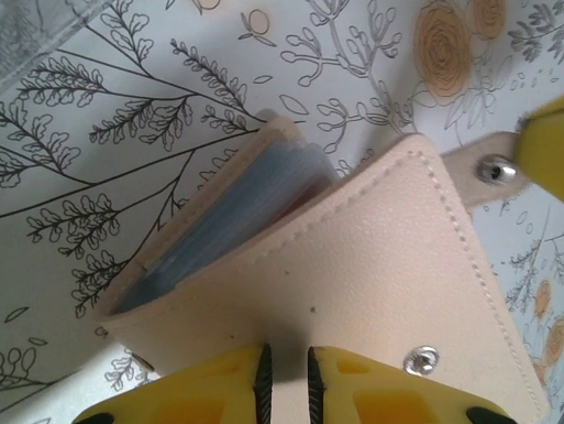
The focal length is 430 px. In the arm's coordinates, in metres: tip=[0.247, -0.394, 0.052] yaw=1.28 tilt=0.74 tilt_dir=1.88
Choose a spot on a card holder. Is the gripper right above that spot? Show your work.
Card holder: pixel (366, 262)
Spot straight below the gripper: (290, 364)
Error right in the picture ≈ 0.010 m
Error up in the picture ≈ 0.023 m
Picture right, in the arm's axes = (cos(yaw), sin(yaw)) = (cos(1.28), sin(1.28)) = (0.287, 0.958)
Picture up, in the arm's axes = (-sin(yaw), cos(yaw)) = (-0.958, 0.287)
Move = error right × picture right + error up × picture up = 0.010 × (0.287, 0.958) + 0.023 × (-0.958, 0.287) = (-0.019, 0.016) m
New position = tip + move = (0.247, -0.394) + (-0.019, 0.016) = (0.228, -0.378) m
Distance to move = √((-0.019)² + 0.016²) = 0.025 m
Lined up (within 0.02 m)? 0.025 ≥ 0.02, so no
